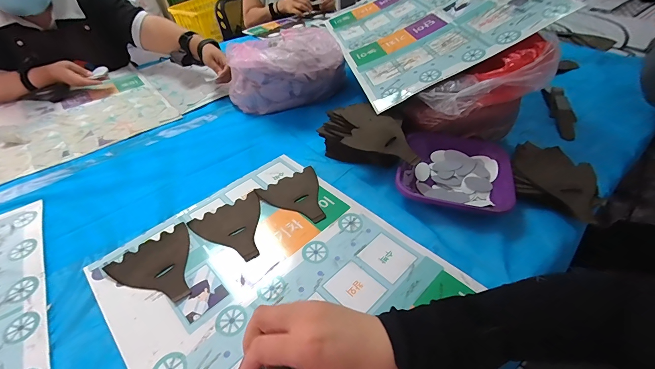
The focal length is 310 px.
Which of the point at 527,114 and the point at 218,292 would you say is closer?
the point at 218,292

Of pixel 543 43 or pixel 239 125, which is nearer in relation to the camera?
pixel 543 43

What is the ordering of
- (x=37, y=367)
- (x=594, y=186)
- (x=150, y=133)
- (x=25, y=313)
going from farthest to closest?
(x=150, y=133) > (x=594, y=186) > (x=25, y=313) > (x=37, y=367)

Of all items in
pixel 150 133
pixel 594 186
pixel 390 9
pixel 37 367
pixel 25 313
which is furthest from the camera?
pixel 390 9

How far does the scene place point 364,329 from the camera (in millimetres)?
246

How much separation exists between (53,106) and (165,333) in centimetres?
77.9

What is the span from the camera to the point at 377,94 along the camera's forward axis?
0.616 metres

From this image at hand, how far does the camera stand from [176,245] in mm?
472

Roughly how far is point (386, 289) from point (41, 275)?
0.500 meters

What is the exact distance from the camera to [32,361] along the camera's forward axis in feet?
1.177

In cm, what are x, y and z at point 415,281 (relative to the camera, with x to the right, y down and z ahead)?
(12.1, 13.4, 42.6)

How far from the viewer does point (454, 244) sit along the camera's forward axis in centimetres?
46.4

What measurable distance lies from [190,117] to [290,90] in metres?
0.259

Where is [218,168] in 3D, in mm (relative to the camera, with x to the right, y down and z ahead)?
(-215, -31, 605)

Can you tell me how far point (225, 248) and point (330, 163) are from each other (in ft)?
0.841

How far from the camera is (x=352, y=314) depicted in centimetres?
26.4

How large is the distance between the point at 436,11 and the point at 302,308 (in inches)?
29.07

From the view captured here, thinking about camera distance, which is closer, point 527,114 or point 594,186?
point 594,186

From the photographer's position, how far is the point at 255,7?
1.368 m

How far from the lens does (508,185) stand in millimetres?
522

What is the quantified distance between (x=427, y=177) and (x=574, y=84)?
0.538 meters

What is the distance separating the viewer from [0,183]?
58.6cm

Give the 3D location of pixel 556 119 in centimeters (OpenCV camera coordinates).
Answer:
(51.5, -14.4, 71.1)
